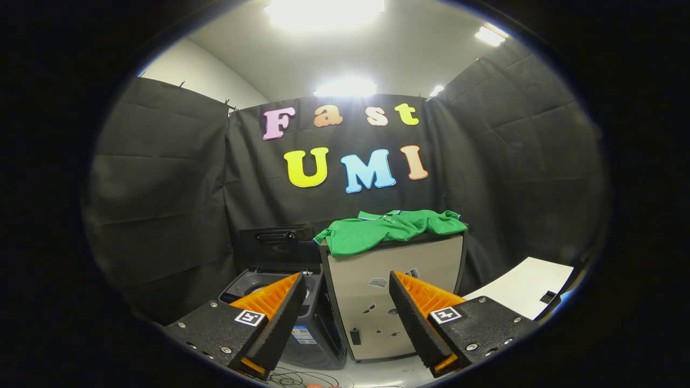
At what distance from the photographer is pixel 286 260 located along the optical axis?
66.1 centimetres

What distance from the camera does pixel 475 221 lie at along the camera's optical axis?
36.50 inches

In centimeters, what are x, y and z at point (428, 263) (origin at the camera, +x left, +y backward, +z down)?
(-20.4, -39.8, 18.6)

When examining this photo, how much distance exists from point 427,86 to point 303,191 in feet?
10.271

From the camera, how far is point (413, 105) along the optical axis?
1.259 m

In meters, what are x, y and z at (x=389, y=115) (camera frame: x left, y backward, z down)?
(-0.326, -1.248, -0.795)

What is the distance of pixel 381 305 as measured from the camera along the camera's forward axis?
1.469 feet

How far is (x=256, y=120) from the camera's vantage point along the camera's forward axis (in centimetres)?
112.2

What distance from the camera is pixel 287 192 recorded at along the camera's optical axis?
1.155m

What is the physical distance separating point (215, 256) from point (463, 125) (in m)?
1.928

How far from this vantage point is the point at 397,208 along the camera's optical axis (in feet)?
3.846

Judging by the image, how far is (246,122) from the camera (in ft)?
3.545

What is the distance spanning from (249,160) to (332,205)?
0.707 metres

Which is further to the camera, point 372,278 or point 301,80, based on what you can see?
point 301,80

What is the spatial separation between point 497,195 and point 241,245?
1.402 m

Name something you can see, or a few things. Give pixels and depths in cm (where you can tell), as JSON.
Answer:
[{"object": "pale cabinet", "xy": [359, 298], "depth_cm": 44.4}, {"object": "green shirt", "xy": [385, 229]}, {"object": "grey washing machine", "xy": [325, 332], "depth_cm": 53.0}]

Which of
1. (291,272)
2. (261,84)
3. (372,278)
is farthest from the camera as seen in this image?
(261,84)

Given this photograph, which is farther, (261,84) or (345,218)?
(261,84)
